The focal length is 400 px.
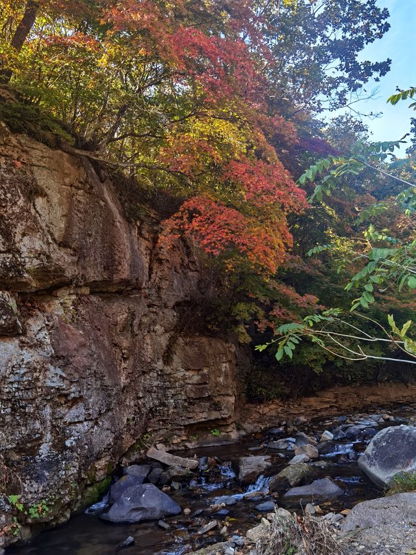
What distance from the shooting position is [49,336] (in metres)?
7.11

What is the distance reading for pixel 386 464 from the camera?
6.90 metres

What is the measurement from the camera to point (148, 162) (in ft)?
34.6

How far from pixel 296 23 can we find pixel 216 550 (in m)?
20.3

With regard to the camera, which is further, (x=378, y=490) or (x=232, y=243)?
(x=232, y=243)

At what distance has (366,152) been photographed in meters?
4.13

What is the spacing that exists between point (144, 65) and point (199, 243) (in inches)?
200

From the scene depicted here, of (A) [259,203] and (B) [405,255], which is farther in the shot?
(A) [259,203]

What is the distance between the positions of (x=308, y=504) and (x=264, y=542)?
245cm

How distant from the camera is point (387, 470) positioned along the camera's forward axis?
681 cm

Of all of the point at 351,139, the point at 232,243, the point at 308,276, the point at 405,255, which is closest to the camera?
the point at 405,255

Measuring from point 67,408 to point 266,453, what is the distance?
195 inches

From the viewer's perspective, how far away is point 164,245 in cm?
1091

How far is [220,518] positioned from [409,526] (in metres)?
2.74

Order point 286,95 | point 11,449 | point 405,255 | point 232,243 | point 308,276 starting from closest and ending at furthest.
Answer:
point 405,255 < point 11,449 < point 232,243 < point 308,276 < point 286,95

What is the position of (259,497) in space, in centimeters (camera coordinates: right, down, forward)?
(88, 380, 692)

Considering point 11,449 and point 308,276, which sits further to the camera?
point 308,276

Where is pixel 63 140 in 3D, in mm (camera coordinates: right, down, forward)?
(-3046, -2875, 8422)

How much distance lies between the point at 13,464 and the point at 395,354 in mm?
14515

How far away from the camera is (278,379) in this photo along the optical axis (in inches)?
547

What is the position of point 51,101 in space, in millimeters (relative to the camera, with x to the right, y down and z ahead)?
(-3165, -3552, 8062)

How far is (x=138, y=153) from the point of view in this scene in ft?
34.9

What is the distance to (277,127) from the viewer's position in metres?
14.1
